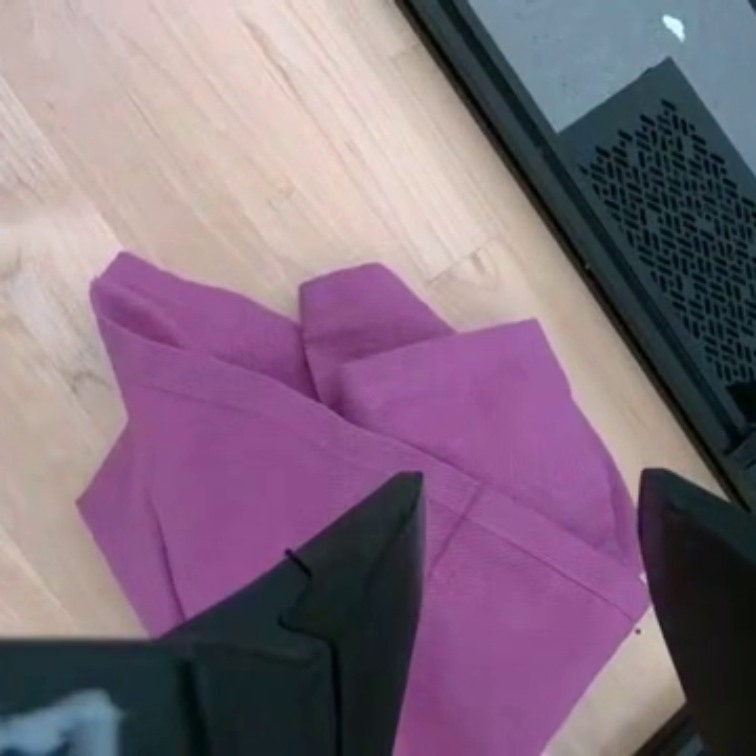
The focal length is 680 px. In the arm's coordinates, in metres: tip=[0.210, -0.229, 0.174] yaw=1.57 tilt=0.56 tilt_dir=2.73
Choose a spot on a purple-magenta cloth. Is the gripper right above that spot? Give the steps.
Purple-magenta cloth: pixel (360, 463)
Going straight down, the gripper lands at: (385, 490)
Error right in the image: about -0.014 m
Error up in the image: about 0.010 m
Image right, in the arm's axes = (cos(yaw), sin(yaw)) = (cos(1.57), sin(1.57)) = (0.001, 1.000)
Image up, in the arm's axes = (-sin(yaw), cos(yaw)) = (-1.000, 0.001)
Move = error right * image right + error up * image up = -0.014 * (0.001, 1.000) + 0.010 * (-1.000, 0.001) = (-0.010, -0.014) m
New position = tip + move = (0.210, -0.229) + (-0.010, -0.014) = (0.200, -0.243) m
Length of the move = sqrt((-0.010)^2 + (-0.014)^2) = 0.017 m
Lined up (within 0.02 m)? 0.017 < 0.02, so yes
